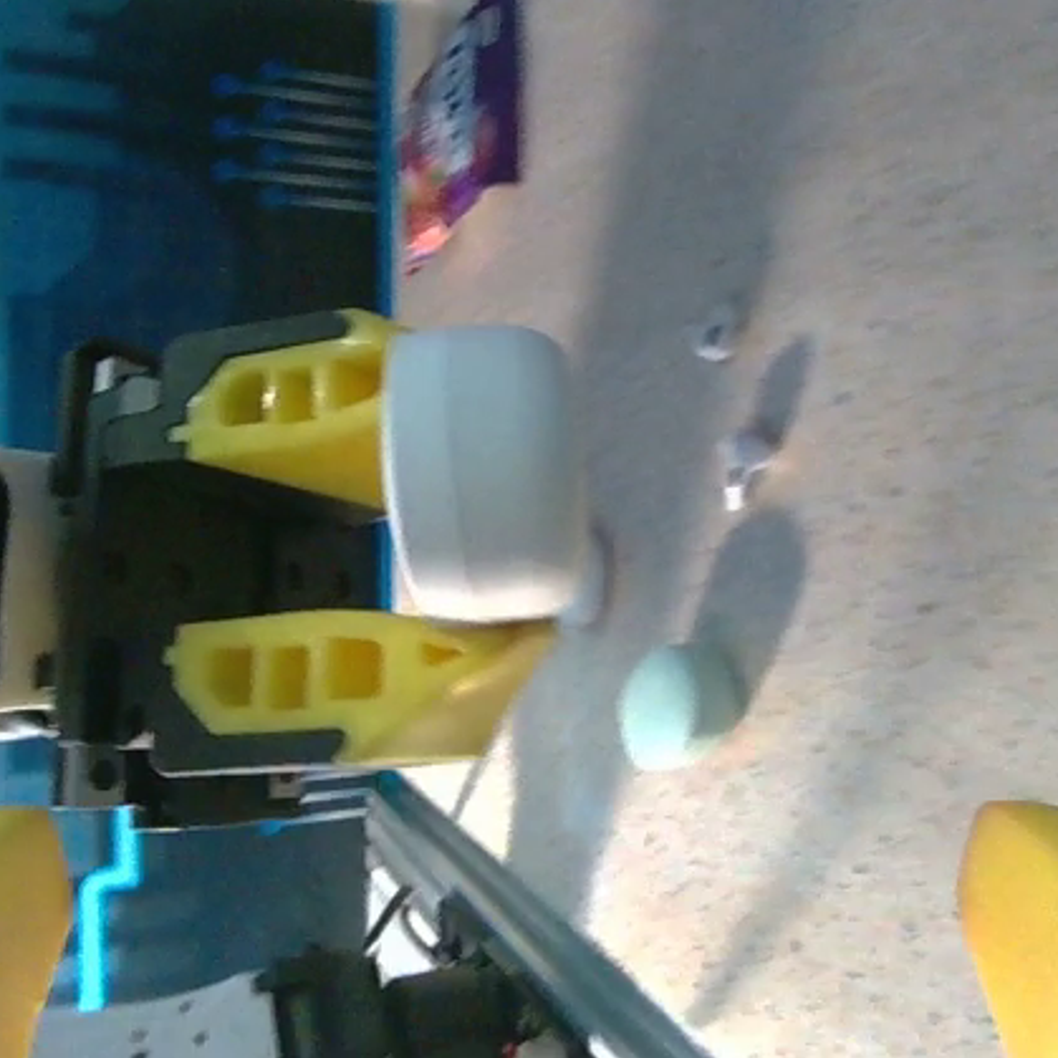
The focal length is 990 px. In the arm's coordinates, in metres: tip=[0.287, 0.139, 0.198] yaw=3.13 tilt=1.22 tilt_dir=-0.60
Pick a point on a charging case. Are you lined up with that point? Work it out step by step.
Charging case: pixel (481, 473)
Going straight down, the gripper lands: right of the picture
Offset right in the picture ≈ -0.041 m
Offset up in the picture ≈ 0.041 m
Picture right, in the arm's axes = (cos(yaw), sin(yaw)) = (cos(3.13), sin(3.13)) = (-1.000, 0.012)
Picture up, in the arm's axes = (-sin(yaw), cos(yaw)) = (-0.012, -1.000)
Move = offset right × picture right + offset up × picture up = -0.041 × (-1.000, 0.012) + 0.041 × (-0.012, -1.000) = (0.041, -0.041) m
Target = tip + move = (0.287, 0.139) + (0.041, -0.041) = (0.328, 0.098) m
Length of the move = √(0.041² + (-0.041)²) = 0.058 m
Lined up (within 0.02 m)? 0.058 ≥ 0.02, so no
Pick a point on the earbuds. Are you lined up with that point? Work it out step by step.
Earbuds: pixel (746, 465)
Going straight down, the gripper lands: right of the picture
Offset right in the picture ≈ -0.204 m
Offset up in the picture ≈ 0.065 m
Picture right, in the arm's axes = (cos(yaw), sin(yaw)) = (cos(3.13), sin(3.13)) = (-1.000, 0.012)
Picture up, in the arm's axes = (-sin(yaw), cos(yaw)) = (-0.012, -1.000)
Move = offset right × picture right + offset up × picture up = -0.204 × (-1.000, 0.012) + 0.065 × (-0.012, -1.000) = (0.203, -0.067) m
Target = tip + move = (0.287, 0.139) + (0.203, -0.067) = (0.490, 0.072) m
Length of the move = √(0.203² + (-0.067)²) = 0.214 m
Lined up (within 0.02 m)? 0.214 ≥ 0.02, so no
